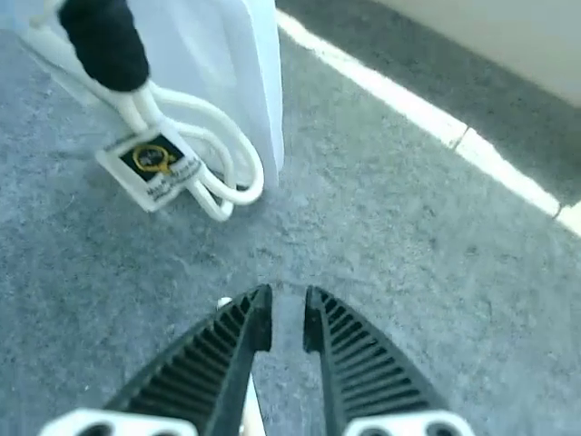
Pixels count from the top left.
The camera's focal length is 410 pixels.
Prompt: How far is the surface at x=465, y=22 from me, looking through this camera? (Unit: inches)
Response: 16.6

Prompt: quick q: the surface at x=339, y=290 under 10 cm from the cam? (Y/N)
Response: N.

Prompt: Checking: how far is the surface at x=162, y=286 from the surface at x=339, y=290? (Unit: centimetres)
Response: 11.6

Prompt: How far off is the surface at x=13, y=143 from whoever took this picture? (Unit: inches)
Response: 12.4

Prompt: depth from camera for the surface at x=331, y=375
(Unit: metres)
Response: 0.091

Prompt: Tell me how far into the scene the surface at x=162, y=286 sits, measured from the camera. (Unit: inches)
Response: 10.4

